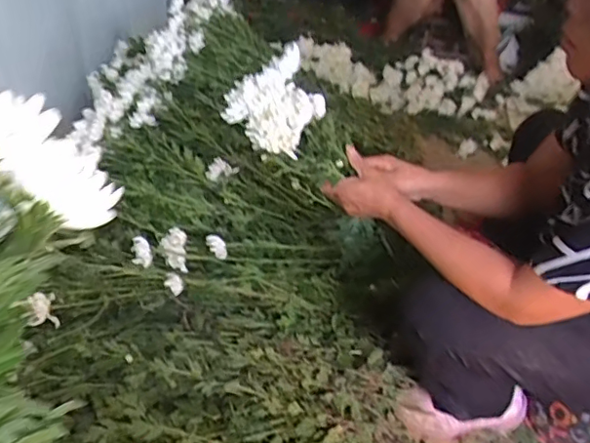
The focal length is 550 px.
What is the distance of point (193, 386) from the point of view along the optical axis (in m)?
0.869

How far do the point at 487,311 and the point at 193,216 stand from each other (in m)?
0.637

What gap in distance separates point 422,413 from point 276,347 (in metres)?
0.274

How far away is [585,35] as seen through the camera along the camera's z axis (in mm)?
552

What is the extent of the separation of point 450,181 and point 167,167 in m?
0.607

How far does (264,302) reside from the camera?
1000 mm

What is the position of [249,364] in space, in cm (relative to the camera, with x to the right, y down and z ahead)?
(-7.6, 23.5, 90.7)

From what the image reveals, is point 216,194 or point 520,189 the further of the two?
point 216,194

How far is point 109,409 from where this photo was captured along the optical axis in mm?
829

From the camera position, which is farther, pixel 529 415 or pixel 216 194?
pixel 216 194

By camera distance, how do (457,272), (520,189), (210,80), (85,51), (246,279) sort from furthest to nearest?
(85,51)
(210,80)
(246,279)
(520,189)
(457,272)

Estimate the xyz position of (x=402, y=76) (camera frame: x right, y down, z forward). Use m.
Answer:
(0.395, -0.534, 2.058)

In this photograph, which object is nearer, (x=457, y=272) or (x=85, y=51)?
(x=457, y=272)

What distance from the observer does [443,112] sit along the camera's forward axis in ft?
7.201

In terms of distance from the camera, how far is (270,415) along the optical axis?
872 mm

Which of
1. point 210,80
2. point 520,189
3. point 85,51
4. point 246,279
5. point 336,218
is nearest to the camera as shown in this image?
point 336,218

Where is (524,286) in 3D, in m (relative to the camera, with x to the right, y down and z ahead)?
(0.262, 0.074, 0.643)

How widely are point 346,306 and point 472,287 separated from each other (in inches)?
13.86

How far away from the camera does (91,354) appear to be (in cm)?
86.7

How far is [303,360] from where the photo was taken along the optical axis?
0.918 meters

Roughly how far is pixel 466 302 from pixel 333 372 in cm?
28.8

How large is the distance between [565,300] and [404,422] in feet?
1.390

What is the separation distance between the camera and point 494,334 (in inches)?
27.22
